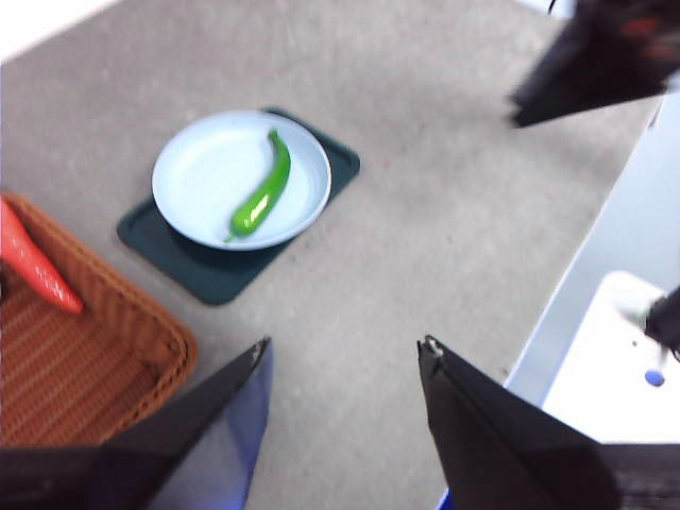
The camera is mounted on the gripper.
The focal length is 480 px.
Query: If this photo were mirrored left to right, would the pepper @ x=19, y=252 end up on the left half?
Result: no
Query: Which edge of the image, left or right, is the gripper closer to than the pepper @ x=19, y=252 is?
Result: right
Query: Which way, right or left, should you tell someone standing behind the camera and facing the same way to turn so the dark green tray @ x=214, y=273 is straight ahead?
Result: left
